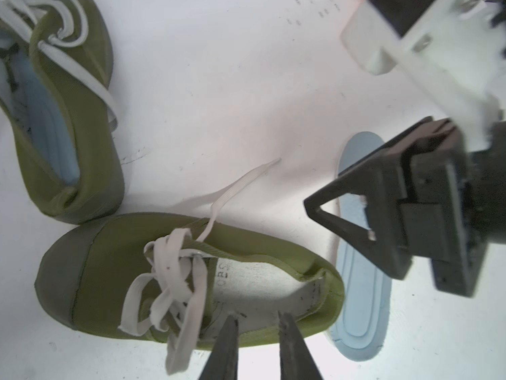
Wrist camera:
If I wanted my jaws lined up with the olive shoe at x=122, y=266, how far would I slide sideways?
I'd say 10.3 centimeters left.
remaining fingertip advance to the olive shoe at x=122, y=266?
About 8.6 centimeters, forward only.
